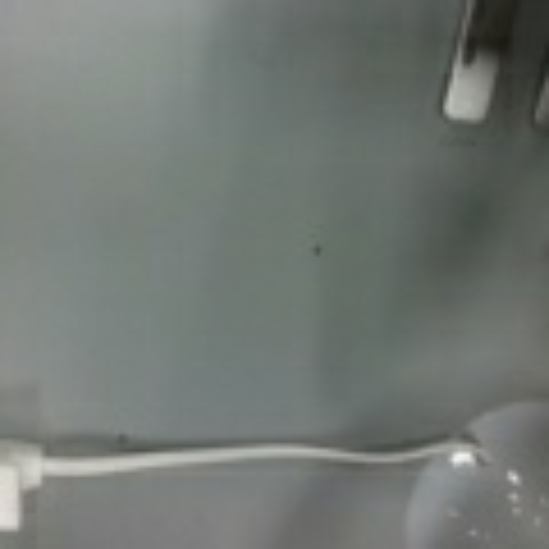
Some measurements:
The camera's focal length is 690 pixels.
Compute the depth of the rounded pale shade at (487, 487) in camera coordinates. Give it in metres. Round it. Estimated at 0.39 metres.
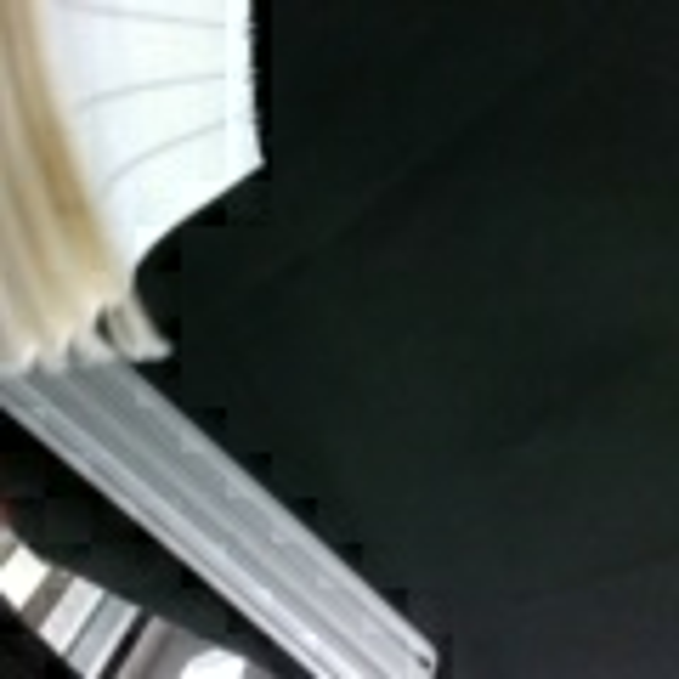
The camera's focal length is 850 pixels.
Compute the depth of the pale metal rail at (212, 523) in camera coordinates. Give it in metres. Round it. Estimated at 0.44 metres.
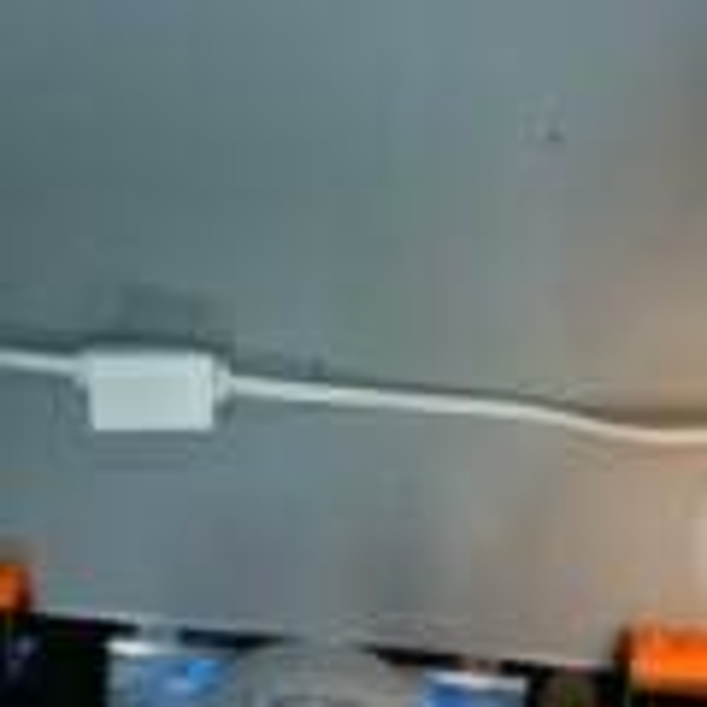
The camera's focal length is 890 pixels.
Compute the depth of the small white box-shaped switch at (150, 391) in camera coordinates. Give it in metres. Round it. Estimated at 0.33 metres.
